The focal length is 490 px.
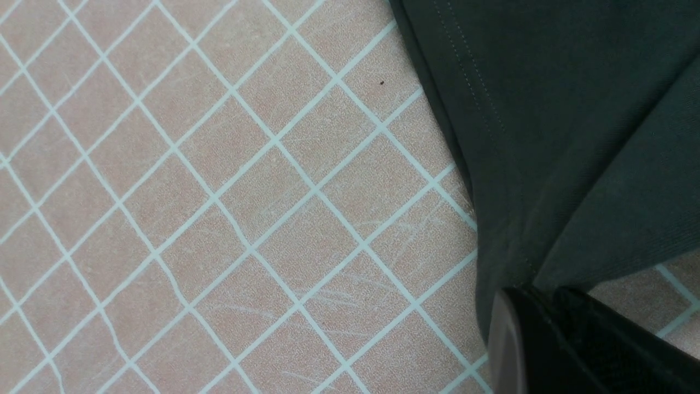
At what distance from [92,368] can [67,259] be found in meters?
0.066

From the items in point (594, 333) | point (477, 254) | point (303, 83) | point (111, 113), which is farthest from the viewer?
point (111, 113)

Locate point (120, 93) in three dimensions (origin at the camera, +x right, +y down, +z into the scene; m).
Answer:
(-0.140, -0.066, 0.300)

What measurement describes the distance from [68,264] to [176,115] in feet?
0.367

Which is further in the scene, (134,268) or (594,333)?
(134,268)

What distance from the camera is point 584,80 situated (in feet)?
0.754

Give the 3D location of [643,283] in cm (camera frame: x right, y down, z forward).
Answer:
(13.0, 3.6, 22.1)

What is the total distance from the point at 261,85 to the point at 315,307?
0.126m

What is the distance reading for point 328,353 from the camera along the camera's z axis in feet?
0.831

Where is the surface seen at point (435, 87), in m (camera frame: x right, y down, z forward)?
(0.042, -0.058, 0.250)

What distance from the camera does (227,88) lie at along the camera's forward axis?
0.924ft

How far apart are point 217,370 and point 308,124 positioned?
14.2 centimetres

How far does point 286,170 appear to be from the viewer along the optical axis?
0.268 m

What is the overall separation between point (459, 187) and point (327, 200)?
0.224ft

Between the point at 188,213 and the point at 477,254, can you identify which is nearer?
the point at 477,254

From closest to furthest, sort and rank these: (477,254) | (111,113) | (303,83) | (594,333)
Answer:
(594,333) < (477,254) < (303,83) < (111,113)

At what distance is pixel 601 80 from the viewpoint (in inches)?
8.93

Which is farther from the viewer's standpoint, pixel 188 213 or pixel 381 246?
pixel 188 213

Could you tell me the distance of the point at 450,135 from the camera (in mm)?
246

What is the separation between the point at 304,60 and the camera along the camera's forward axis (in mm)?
271

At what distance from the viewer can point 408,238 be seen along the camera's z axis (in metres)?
0.248

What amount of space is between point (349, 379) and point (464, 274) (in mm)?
78

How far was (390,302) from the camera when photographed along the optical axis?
24.8 cm
